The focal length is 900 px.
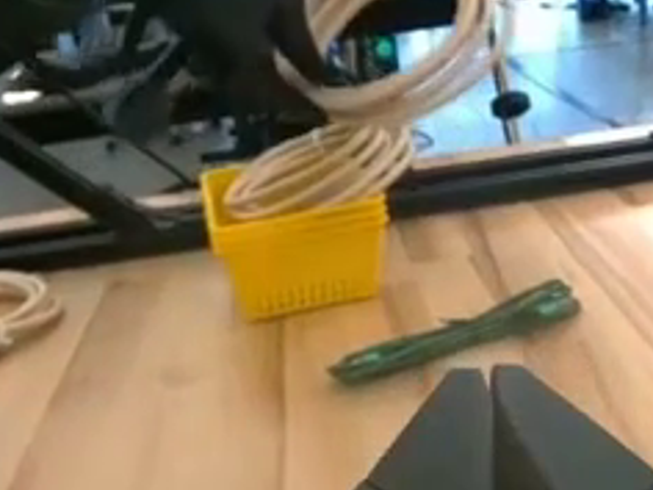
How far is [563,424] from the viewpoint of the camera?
85 millimetres

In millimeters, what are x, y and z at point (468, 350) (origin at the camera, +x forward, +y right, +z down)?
(524, 84, 62)

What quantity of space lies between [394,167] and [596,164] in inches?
10.44

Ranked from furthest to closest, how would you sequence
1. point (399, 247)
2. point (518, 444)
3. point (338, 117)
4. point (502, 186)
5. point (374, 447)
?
point (502, 186), point (399, 247), point (338, 117), point (374, 447), point (518, 444)

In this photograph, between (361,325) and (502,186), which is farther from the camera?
(502,186)

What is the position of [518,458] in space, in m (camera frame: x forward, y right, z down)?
(0.082, 0.018, 0.020)

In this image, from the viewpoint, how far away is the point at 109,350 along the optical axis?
0.599 metres

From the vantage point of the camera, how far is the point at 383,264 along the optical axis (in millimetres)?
669

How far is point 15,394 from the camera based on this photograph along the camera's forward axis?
55.9cm

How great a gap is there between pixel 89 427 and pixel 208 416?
67mm

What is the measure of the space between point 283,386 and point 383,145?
173 mm

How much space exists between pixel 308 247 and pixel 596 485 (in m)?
0.518

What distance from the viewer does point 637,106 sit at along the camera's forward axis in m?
4.295

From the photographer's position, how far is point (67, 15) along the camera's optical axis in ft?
1.365

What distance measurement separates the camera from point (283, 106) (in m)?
0.535

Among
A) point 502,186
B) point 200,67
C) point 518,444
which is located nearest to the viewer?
point 518,444

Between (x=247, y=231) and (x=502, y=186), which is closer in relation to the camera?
(x=247, y=231)

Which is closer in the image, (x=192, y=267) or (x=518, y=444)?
(x=518, y=444)

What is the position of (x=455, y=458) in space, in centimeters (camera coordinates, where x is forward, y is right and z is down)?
(7.8, 1.1, 1.9)

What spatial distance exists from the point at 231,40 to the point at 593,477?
431 millimetres

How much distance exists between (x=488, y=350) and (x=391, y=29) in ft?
2.894

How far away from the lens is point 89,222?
800mm

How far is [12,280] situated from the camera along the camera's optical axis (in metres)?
0.709
